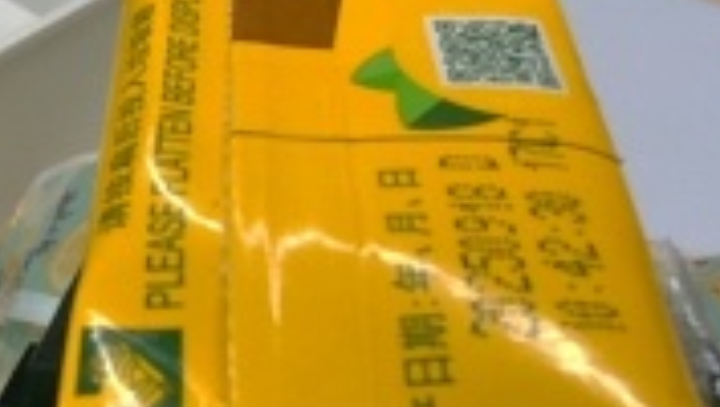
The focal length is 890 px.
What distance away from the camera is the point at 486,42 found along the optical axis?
92mm

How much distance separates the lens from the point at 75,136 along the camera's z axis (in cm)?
31.0

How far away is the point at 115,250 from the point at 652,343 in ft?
0.144

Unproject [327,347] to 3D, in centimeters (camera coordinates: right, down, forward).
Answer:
(-0.3, 1.1, 6.8)

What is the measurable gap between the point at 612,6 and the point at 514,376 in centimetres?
37.9

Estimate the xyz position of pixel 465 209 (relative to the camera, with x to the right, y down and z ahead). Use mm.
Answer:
(9, 1, 77)

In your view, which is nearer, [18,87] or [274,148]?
[274,148]

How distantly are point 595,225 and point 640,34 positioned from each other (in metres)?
0.347

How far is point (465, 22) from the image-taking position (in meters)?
0.094

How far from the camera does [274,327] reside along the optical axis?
69mm

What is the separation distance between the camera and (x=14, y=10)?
420 millimetres

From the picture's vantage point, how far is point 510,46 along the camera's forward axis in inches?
3.59

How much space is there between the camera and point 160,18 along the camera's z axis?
0.094 m

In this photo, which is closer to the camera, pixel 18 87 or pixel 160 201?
pixel 160 201

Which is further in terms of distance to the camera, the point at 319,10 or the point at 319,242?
the point at 319,10

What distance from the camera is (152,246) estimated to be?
7.5 cm

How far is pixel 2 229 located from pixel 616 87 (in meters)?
0.248

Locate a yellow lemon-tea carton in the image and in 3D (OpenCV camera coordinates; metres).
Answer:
(360, 299), at (0.000, 0.008, 0.071)
